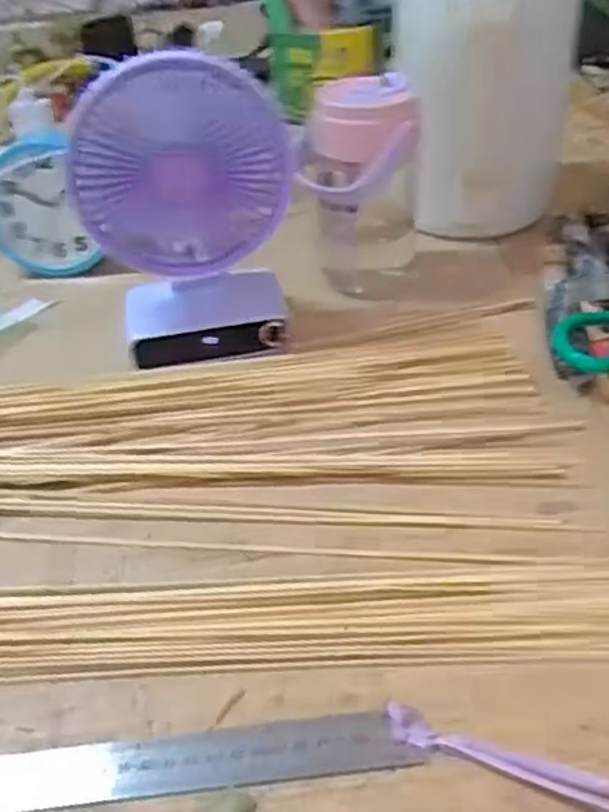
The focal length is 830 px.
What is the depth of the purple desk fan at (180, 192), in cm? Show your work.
Edges: (178, 50), (178, 365)
Physical size ≈ 22.6 cm
Apparent size = 365 - 50 = 315 px
Depth = focal length × physical size / apparent size = 830 × 22.6 / 315 = 59.5 cm
